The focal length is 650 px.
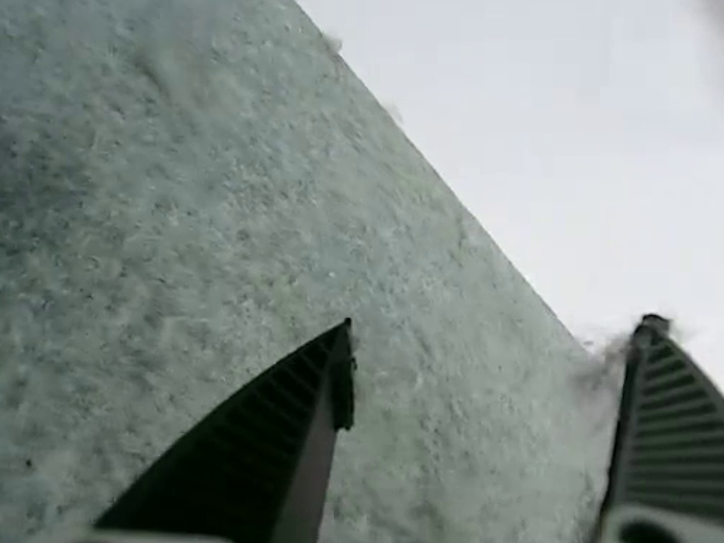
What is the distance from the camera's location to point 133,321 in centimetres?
21.9

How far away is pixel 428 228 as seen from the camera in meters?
0.415

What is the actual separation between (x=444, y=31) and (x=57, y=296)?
0.989 ft

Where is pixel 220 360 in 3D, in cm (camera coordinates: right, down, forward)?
(-5.1, 3.2, 23.9)

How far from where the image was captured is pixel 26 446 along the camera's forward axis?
178 mm

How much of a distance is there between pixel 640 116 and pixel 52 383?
37.5cm

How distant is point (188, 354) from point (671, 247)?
0.373 meters

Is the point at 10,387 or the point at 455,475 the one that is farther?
the point at 455,475

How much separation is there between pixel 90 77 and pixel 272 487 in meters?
0.212

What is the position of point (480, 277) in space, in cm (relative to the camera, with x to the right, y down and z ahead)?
(8.1, 0.4, 44.1)

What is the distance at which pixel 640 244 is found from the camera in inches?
18.49

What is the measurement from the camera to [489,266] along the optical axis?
1.518ft

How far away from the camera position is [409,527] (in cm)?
27.7

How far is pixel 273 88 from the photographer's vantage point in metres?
0.348

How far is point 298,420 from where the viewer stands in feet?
0.353

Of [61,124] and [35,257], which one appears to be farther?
[61,124]

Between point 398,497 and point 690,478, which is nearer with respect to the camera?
point 690,478

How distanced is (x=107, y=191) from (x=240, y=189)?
0.067 m

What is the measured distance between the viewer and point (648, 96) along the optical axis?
407mm

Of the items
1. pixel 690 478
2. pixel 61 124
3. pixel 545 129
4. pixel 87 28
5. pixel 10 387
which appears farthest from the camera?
pixel 545 129

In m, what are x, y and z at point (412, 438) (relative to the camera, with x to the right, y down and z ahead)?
(0.024, 0.078, 0.305)

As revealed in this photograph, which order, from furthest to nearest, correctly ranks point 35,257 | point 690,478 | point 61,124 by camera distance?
point 61,124
point 35,257
point 690,478

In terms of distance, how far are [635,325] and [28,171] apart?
44.6 centimetres
